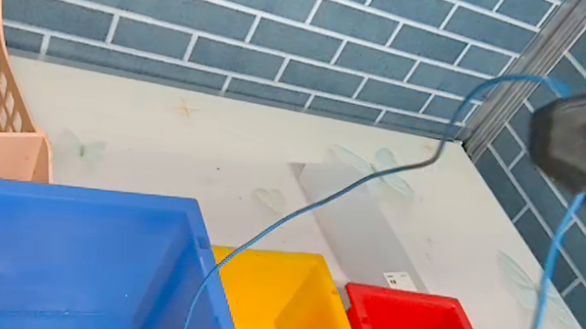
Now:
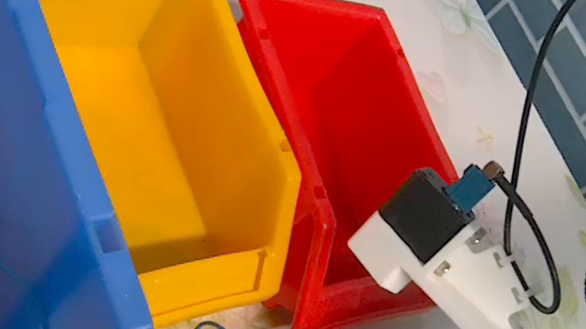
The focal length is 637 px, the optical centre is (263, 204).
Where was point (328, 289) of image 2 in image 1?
out of view
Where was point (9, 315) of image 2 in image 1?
out of view
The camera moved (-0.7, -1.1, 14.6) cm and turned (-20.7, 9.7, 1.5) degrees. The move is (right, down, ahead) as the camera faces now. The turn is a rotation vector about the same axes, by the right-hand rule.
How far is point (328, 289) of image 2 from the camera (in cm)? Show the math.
Match in image 1: out of view, so can't triangulate
Depth ~ 33.0 cm
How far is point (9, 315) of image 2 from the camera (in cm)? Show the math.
Match in image 1: out of view, so can't triangulate
Depth ~ 25.8 cm
